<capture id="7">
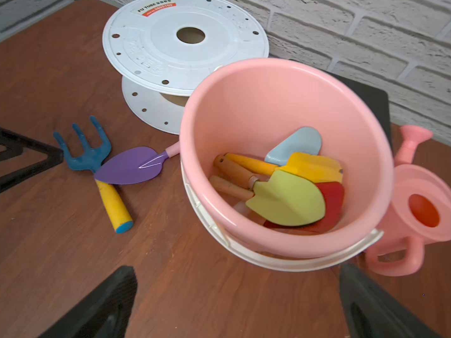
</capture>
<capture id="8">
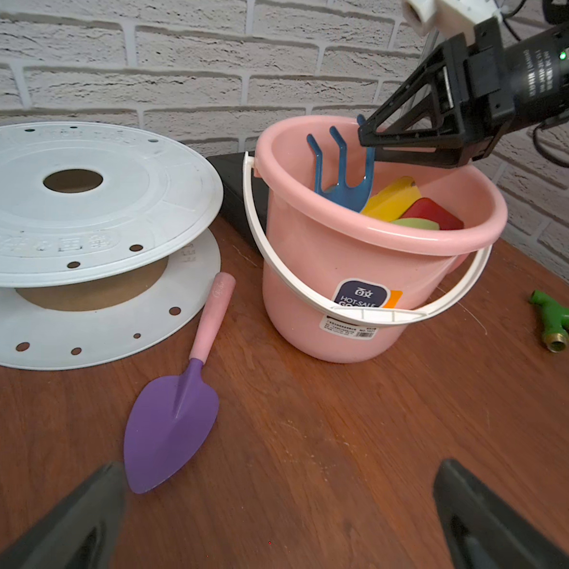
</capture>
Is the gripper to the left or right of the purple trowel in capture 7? Right.
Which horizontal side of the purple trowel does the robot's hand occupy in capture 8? Right.
